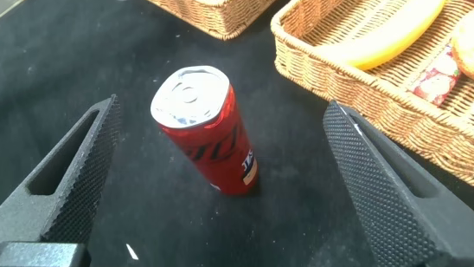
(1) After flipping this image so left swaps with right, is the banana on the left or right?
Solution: left
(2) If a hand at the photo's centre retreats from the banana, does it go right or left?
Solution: left
